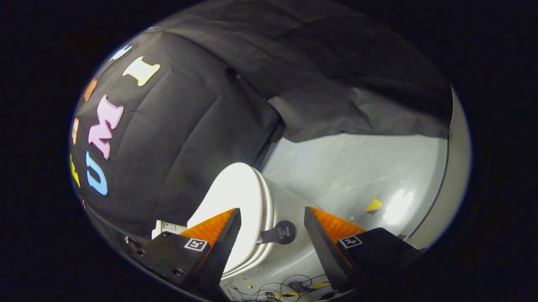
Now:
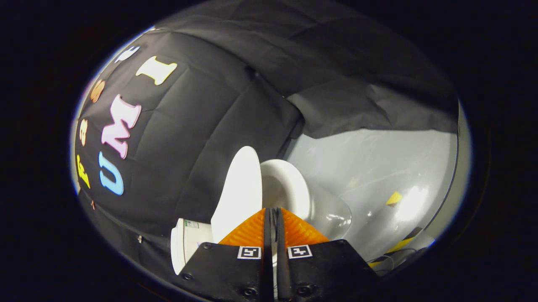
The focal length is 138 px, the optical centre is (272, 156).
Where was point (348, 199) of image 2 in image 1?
[326, 205]
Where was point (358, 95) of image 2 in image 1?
[340, 98]
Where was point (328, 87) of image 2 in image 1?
[309, 90]
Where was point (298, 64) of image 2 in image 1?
[279, 66]
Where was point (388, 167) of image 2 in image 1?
[369, 173]
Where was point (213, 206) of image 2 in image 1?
[190, 209]
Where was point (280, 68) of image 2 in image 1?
[262, 71]
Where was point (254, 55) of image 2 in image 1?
[236, 56]
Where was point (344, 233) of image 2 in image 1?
hidden
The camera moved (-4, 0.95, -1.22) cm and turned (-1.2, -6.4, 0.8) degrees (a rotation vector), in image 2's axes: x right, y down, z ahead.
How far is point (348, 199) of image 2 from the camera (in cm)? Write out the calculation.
Match in image 1: (326, 205)
Lens distortion: too large to triangulate
Estimated depth: about 49.8 cm
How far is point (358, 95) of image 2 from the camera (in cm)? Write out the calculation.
Match in image 1: (340, 98)
Lens distortion: too large to triangulate
Estimated depth: about 48.7 cm
